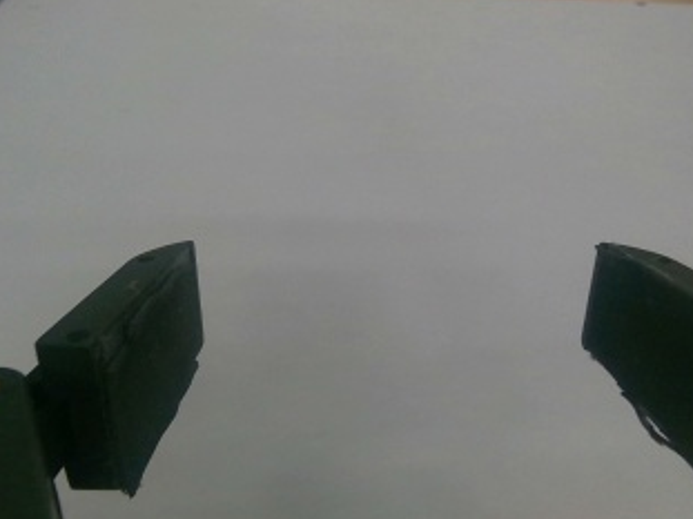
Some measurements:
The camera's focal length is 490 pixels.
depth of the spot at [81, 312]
~7.0 centimetres
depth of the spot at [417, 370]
~15.7 centimetres
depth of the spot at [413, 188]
~20.8 centimetres
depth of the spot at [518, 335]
~16.9 centimetres
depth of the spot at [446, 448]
~14.2 centimetres
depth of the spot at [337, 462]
~13.7 centimetres
